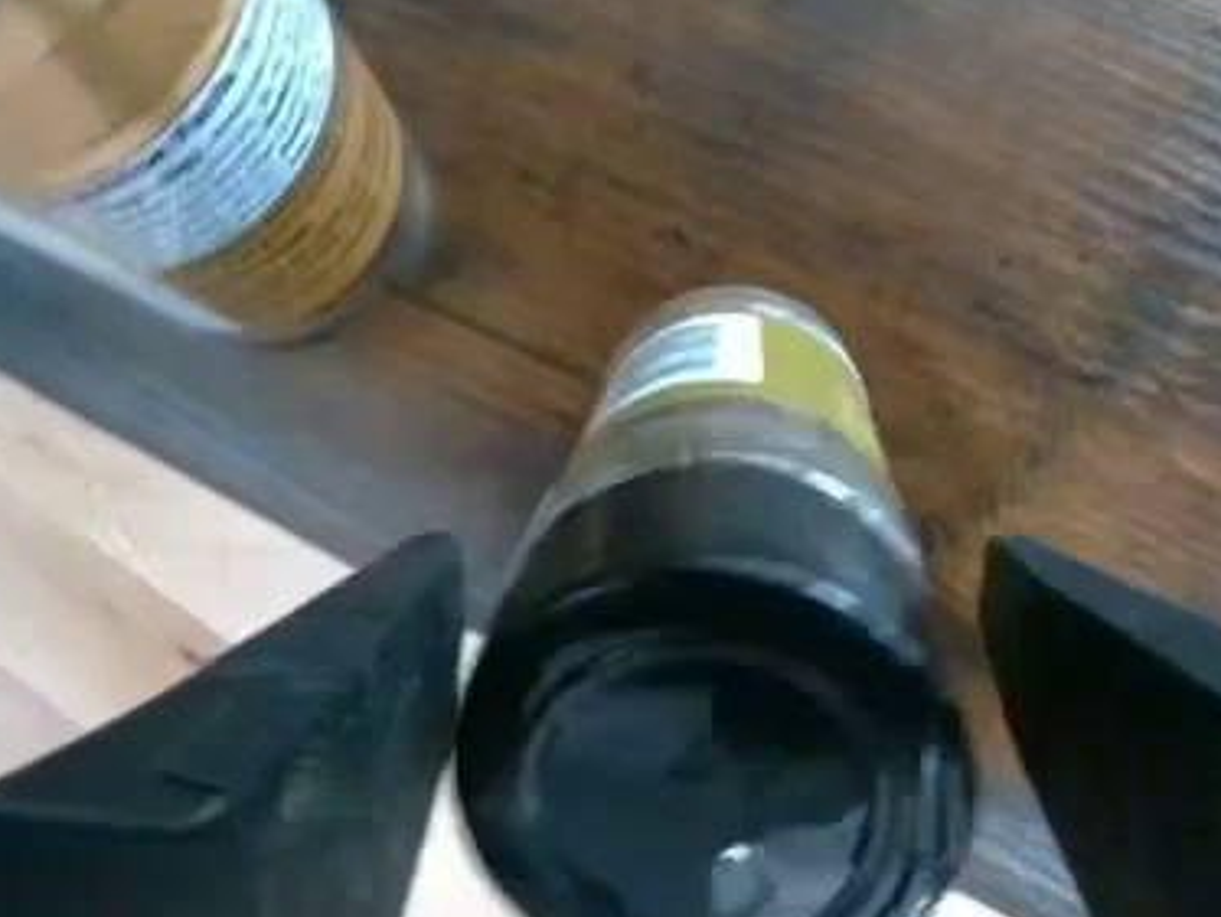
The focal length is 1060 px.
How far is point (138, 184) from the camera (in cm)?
13.3
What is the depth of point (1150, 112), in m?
0.20
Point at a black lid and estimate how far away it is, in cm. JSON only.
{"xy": [713, 752], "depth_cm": 8.4}
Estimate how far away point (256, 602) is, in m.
0.31
